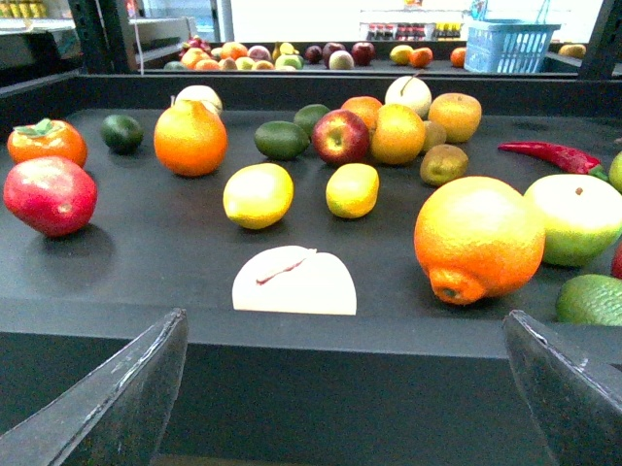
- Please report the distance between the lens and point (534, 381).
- 0.09m
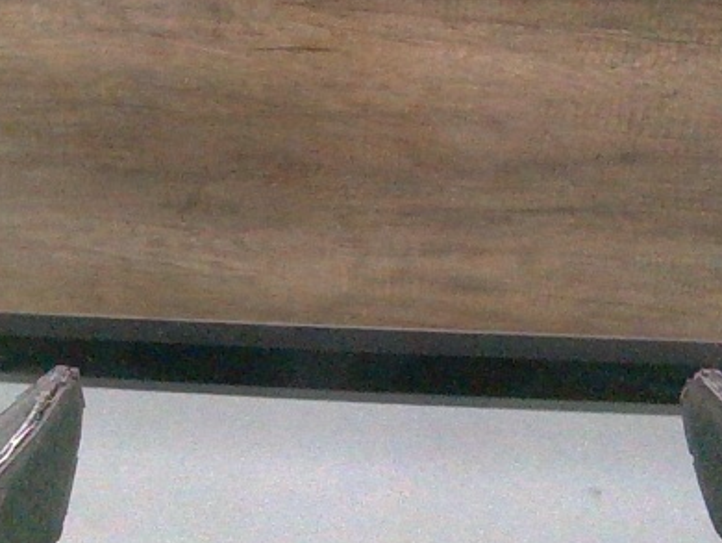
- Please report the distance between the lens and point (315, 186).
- 0.65m
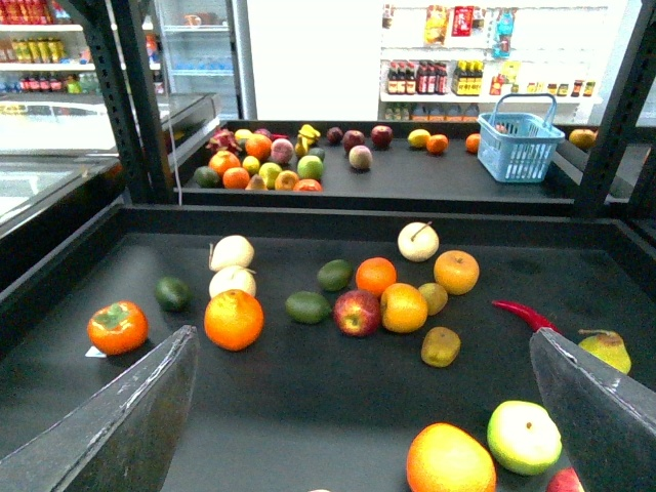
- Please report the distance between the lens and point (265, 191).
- 1.09m
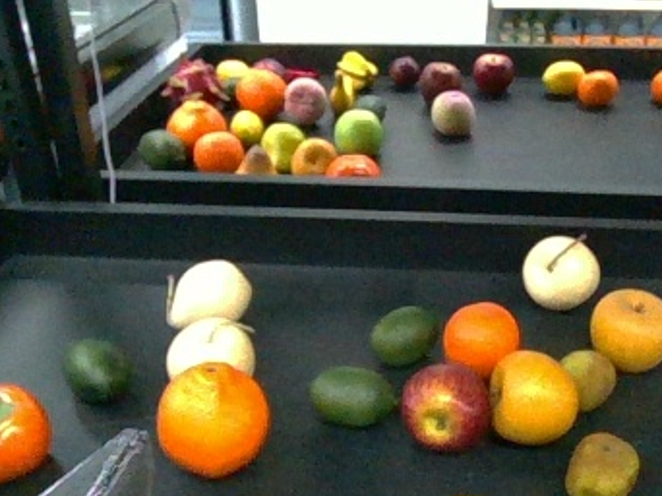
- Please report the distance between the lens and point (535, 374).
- 0.68m
